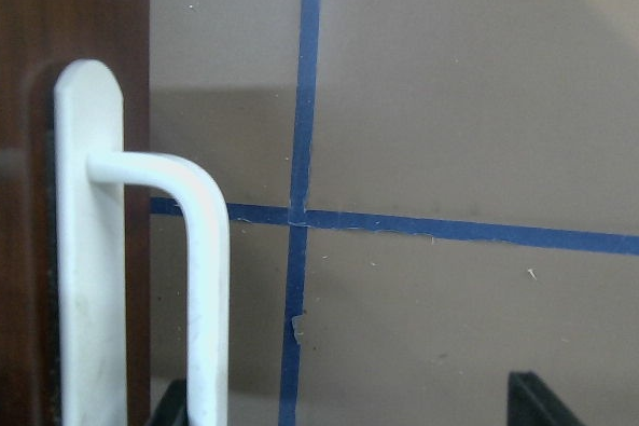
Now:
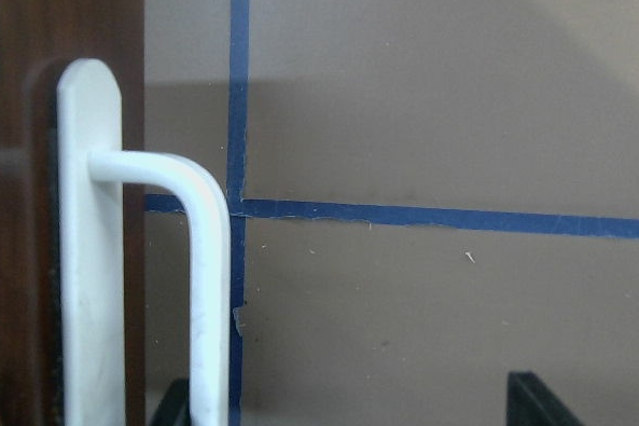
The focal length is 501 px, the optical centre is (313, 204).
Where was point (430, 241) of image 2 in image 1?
[492, 256]
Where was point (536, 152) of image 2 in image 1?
[602, 172]
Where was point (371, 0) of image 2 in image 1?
[441, 17]
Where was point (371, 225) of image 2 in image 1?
[433, 240]
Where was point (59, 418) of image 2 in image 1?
moved
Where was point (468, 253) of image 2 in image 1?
[530, 271]
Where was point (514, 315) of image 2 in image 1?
[574, 333]
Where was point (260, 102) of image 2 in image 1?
[326, 115]
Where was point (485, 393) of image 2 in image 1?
hidden
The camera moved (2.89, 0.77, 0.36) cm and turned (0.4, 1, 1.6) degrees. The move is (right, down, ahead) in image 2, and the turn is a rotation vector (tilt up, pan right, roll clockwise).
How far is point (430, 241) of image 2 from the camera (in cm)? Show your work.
Match in image 1: (492, 256)
Lens distortion: small
Corrected for the turn = (492, 256) rotated by (-0.4, -1, -1.6) degrees = (484, 254)
Parallax in x = 484 - 430 = 54 px
Pixels from centre = 484 - 313 = 171 px
Depth = (focal length · move right - pixels from centre · move ahead) / parallax = (501 · 2.89 - 171 · 0.36) / 54 = (1447.89 - 61.56) / 54 = 1386.33 / 54 = 25.7 cm
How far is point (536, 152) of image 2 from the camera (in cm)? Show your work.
Match in image 1: (602, 172)
Lens distortion: small
Corrected for the turn = (602, 172) rotated by (-0.4, -1, -1.6) degrees = (589, 168)
Parallax in x = 589 - 536 = 53 px
Pixels from centre = 589 - 313 = 276 px
Depth = (focal length · move right - pixels from centre · move ahead) / parallax = (501 · 2.89 - 276 · 0.36) / 53 = (1447.89 - 99.36) / 53 = 1348.53 / 53 = 25.4 cm
